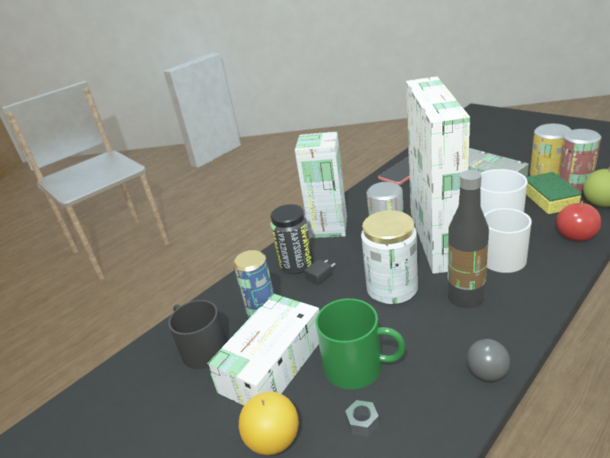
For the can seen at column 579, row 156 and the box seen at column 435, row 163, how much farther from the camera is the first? 21.7 cm
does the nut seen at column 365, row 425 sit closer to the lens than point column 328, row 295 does yes
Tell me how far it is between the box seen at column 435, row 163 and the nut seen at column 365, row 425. 40.4 cm
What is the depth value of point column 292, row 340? 73.2 cm
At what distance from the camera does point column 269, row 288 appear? 81.8 cm
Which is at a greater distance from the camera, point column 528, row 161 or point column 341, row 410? point column 528, row 161
